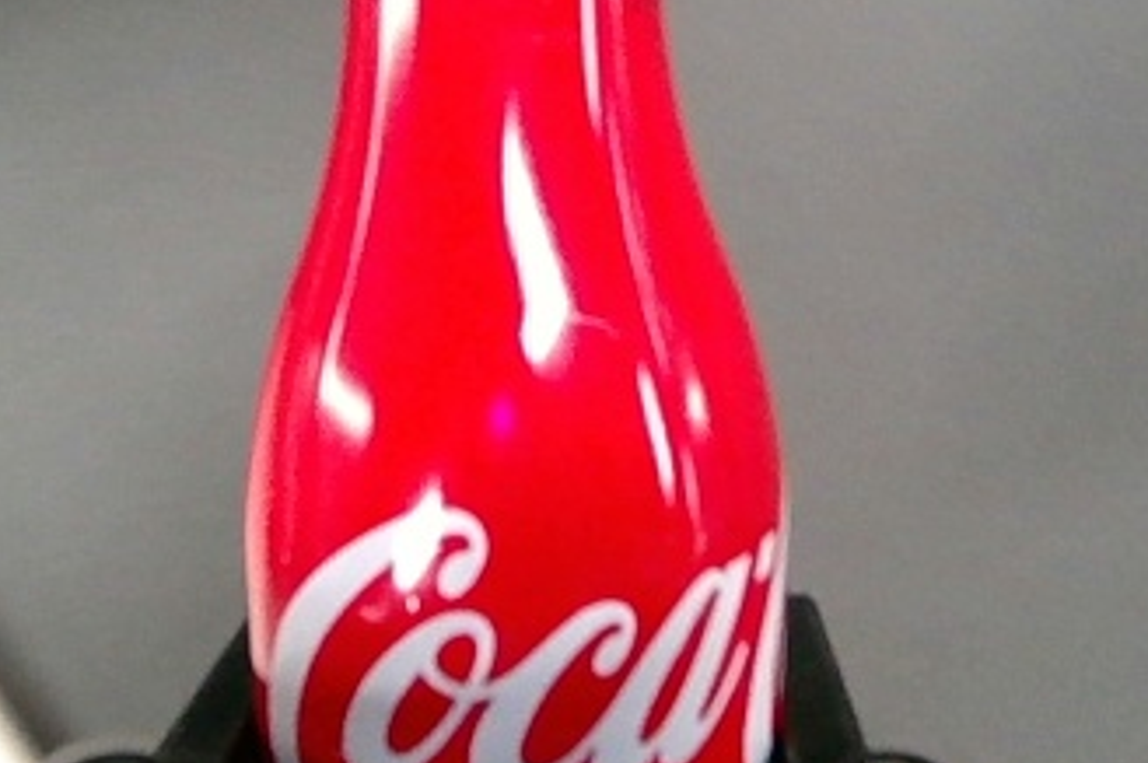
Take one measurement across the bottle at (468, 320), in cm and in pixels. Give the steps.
True size ≈ 3.7 cm
Endpoints: (281, 320), (743, 320)
Apparent size = 743 - 281 = 462 px
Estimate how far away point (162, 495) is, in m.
0.38
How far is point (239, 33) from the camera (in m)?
0.37
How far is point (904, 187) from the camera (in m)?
0.39
